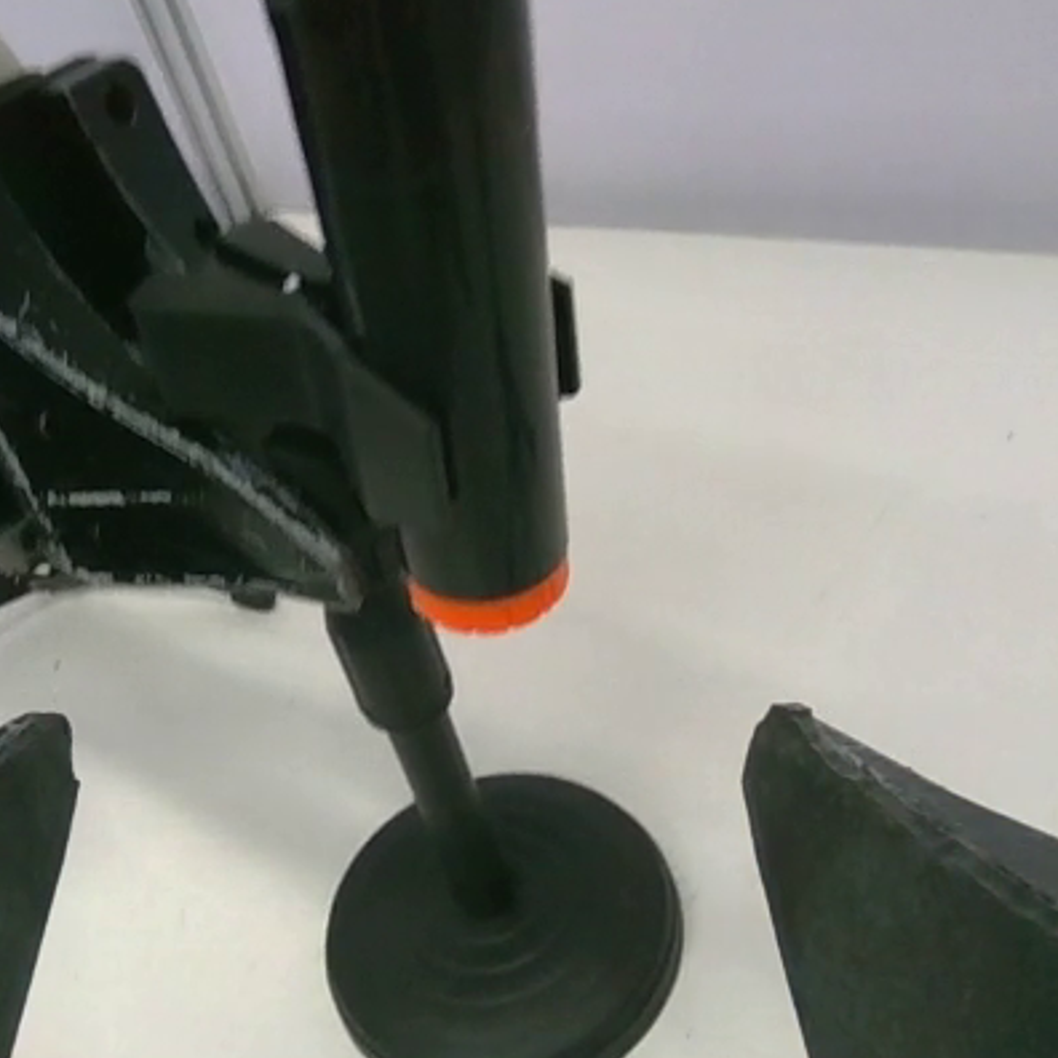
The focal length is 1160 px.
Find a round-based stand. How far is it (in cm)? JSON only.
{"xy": [492, 1005], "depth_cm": 32.9}
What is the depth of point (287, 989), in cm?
36.9
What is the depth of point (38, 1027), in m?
0.385
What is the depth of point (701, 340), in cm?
59.4
